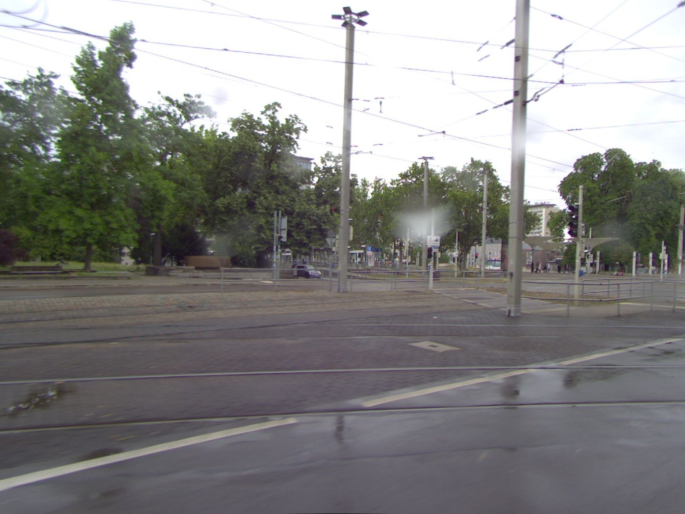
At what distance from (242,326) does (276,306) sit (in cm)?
405

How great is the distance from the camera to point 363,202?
221ft

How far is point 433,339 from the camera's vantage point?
7.99 metres

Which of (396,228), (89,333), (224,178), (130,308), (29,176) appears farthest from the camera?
(396,228)

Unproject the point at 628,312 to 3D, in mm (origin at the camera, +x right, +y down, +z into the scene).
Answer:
(8441, 1565, 12447)

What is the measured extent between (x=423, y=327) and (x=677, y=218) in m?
83.5

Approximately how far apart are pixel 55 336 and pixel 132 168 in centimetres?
2371

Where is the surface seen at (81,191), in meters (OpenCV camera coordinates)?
(-13.60, -3.28, 22.00)

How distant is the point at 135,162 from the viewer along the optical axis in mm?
25162

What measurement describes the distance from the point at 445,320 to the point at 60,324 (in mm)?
8811

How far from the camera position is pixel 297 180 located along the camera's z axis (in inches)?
1645

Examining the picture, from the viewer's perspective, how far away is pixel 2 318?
10.1m

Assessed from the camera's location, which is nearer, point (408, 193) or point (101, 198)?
point (101, 198)

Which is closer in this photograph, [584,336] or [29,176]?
[584,336]

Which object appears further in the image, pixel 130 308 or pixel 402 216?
pixel 402 216

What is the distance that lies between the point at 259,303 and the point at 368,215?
60899 mm

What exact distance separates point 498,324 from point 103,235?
2148 cm

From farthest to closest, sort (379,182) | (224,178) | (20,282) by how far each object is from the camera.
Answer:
(379,182)
(224,178)
(20,282)

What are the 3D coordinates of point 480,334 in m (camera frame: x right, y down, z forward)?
(2.74, 1.49, 8.37)

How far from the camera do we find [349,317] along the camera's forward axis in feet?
34.8

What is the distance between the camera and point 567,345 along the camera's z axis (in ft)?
24.0

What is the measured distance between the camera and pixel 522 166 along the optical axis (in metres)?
11.6

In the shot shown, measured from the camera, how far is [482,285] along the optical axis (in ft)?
78.2
